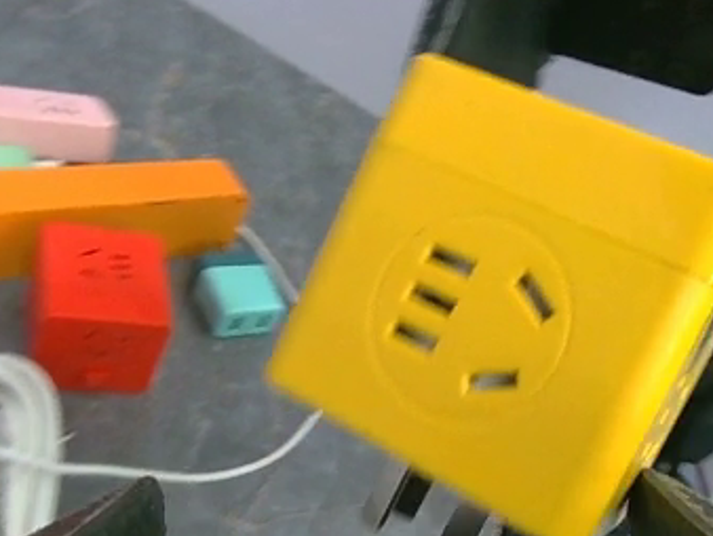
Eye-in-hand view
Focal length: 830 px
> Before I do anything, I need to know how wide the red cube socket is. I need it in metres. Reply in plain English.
0.062 m
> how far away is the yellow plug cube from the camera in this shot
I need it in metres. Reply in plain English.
Roughly 0.121 m from the viewpoint.
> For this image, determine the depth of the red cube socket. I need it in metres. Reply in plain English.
Estimated at 0.388 m.
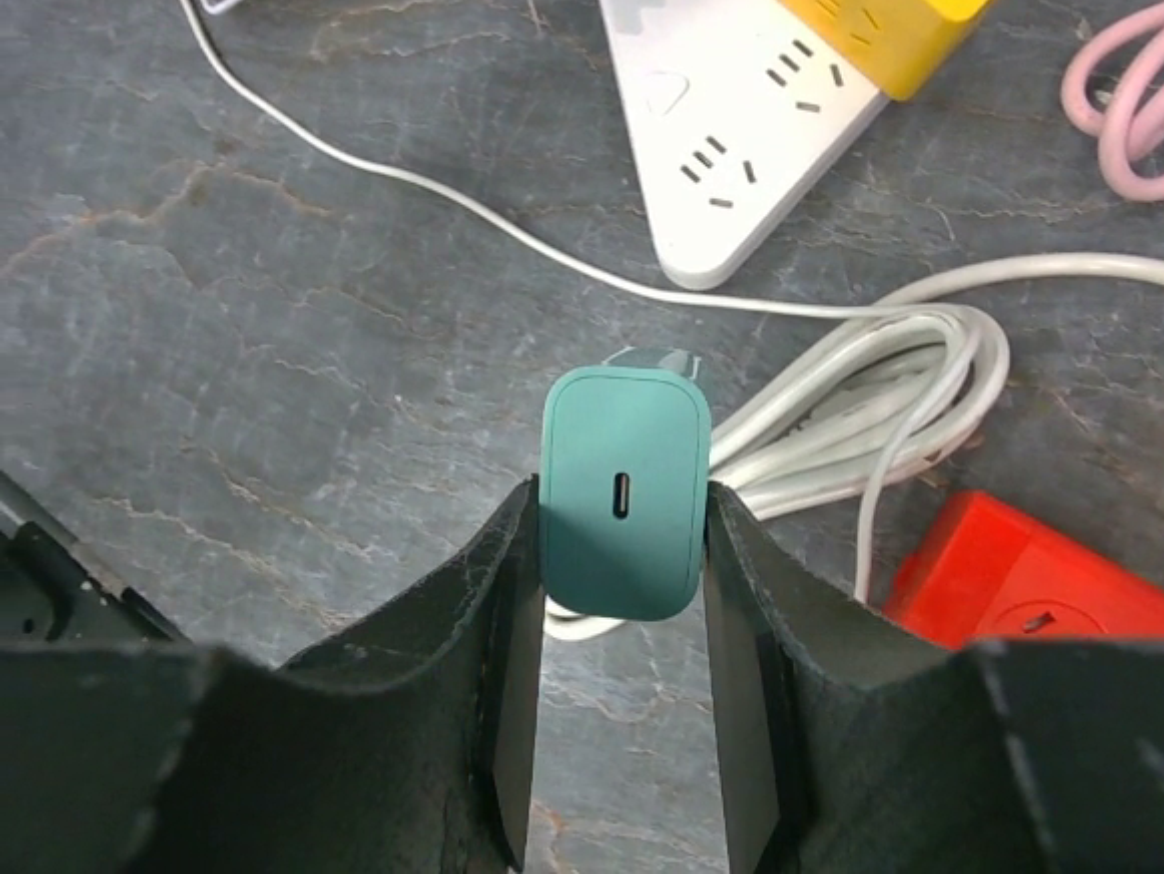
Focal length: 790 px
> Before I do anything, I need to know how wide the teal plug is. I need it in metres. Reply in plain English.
0.028 m
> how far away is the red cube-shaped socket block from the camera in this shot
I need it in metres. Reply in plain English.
Roughly 0.197 m from the viewpoint.
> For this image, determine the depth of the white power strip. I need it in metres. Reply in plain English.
Estimated at 0.256 m.
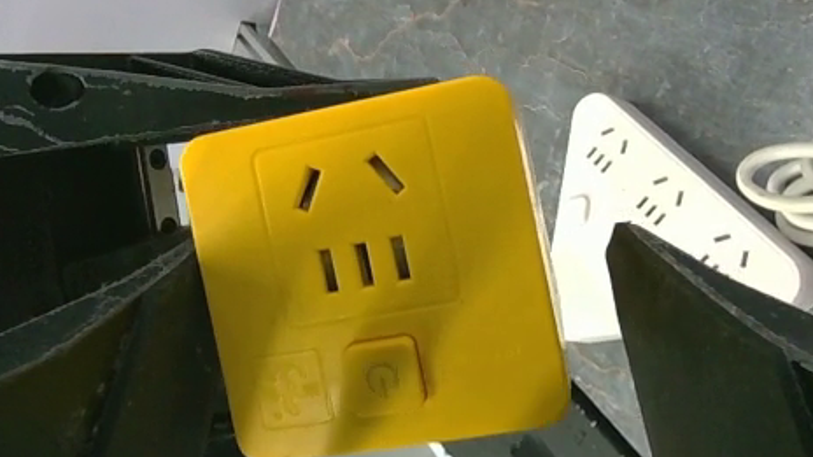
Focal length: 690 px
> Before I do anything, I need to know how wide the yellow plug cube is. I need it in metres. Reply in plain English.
0.060 m
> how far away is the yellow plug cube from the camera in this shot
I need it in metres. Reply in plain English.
Roughly 0.115 m from the viewpoint.
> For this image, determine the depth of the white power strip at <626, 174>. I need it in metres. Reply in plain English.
Estimated at 0.355 m.
